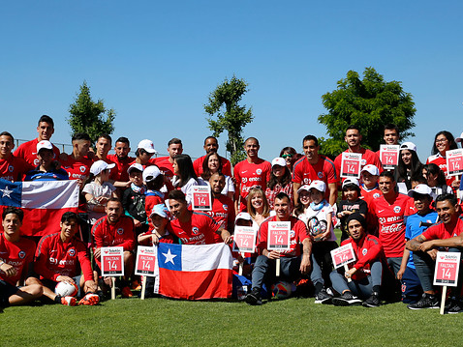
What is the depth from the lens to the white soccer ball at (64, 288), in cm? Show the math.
Opposite edges: (54, 289), (77, 289)
Real span parallel to the image plane ≈ 31.8 cm
Span in the image = 77 − 54 = 23 px
Focal length ≈ 560 px
Distance from the camera = focal length × real span ÷ span in the image = 560 × 31.8 ÷ 23 = 774.3 cm
